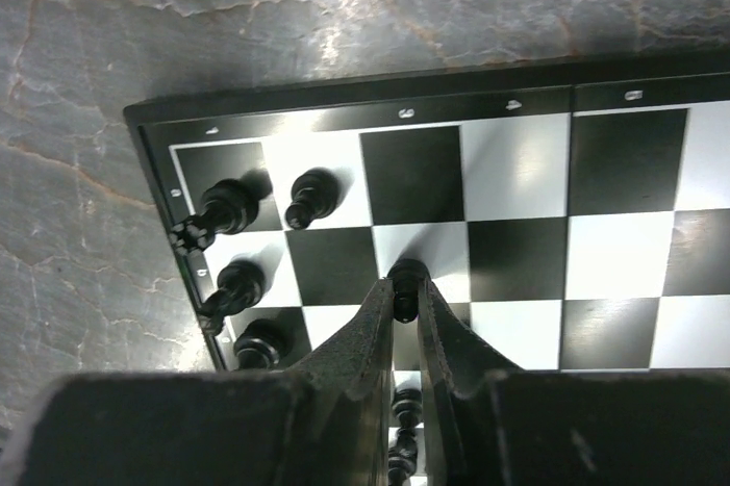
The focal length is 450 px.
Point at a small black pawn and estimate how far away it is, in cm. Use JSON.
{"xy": [317, 184], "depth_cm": 14.2}
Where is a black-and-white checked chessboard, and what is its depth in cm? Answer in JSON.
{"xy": [607, 207], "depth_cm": 14.1}
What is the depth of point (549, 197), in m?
0.14
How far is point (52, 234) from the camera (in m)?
0.19
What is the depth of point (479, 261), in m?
0.15
